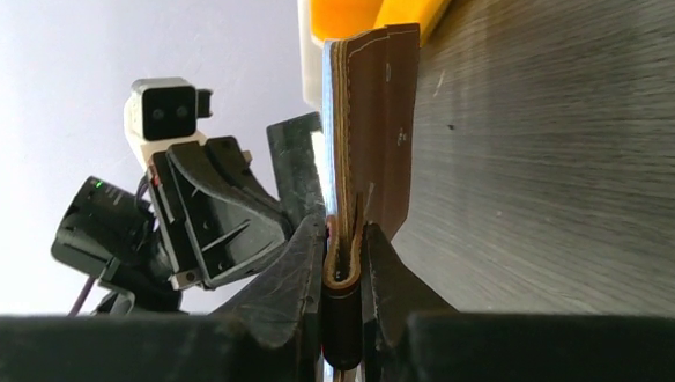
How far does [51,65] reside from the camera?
2.454 ft

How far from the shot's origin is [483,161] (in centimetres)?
26.2

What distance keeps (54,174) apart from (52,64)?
16.4cm

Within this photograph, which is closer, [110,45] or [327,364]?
[327,364]

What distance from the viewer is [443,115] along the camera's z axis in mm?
320

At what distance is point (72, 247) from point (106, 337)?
0.412 m

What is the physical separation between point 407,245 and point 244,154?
0.151 meters

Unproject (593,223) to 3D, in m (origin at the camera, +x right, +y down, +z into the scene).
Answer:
(0.091, 0.012, 0.175)

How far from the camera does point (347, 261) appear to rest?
0.381 ft

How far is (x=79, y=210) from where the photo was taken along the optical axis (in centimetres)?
38.7

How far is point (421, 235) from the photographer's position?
1.230 ft

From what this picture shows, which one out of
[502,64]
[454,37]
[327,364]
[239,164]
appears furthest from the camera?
[239,164]

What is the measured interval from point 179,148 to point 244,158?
45 mm

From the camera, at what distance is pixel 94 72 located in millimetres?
757

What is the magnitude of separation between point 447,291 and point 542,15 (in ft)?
0.606

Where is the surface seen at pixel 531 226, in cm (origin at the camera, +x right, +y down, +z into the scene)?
(8.5, 1.5, 21.7)

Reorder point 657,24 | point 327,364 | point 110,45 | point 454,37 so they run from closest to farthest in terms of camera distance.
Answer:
1. point 327,364
2. point 657,24
3. point 454,37
4. point 110,45

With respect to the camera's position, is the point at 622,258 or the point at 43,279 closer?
the point at 622,258

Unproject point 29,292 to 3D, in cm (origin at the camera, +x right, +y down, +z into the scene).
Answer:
(-47.8, 15.7, 79.3)

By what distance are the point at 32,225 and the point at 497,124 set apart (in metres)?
0.767

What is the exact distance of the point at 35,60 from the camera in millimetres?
744

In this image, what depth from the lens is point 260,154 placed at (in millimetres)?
804

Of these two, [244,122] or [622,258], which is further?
[244,122]
